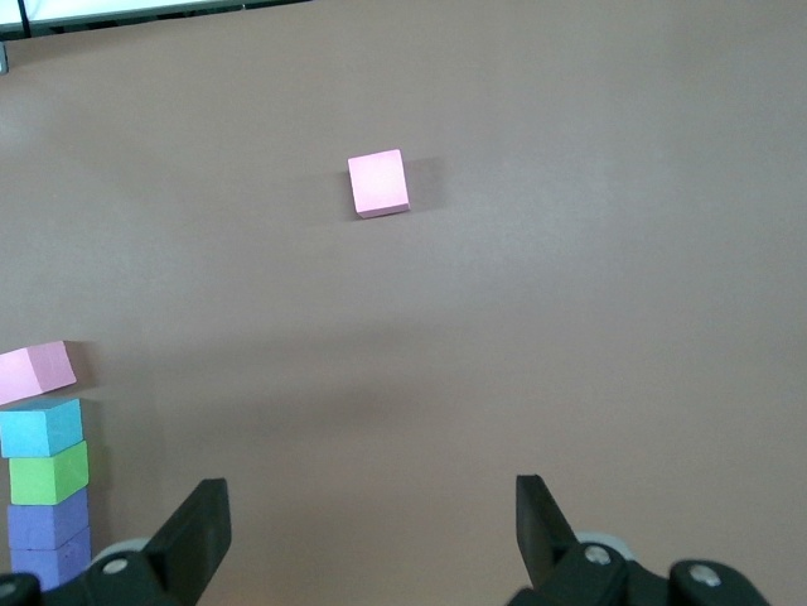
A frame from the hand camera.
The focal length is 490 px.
the pink block at x=376, y=173 along-axis offset from the jaw tips: 41 cm
